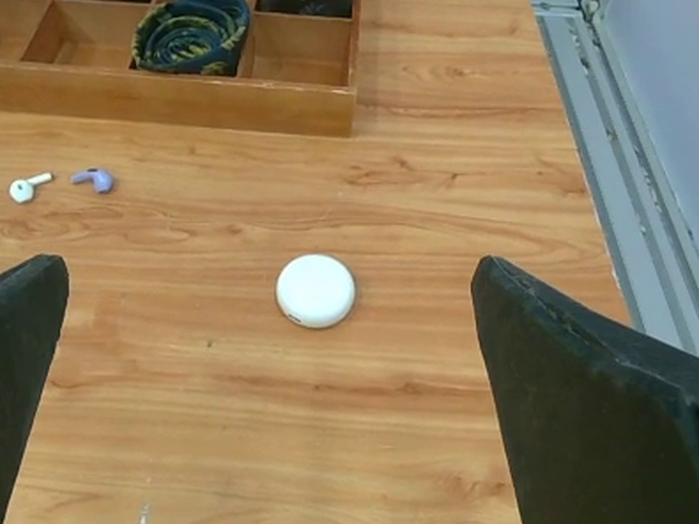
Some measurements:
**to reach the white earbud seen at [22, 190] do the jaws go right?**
No.

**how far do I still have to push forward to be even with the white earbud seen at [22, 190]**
231 mm.

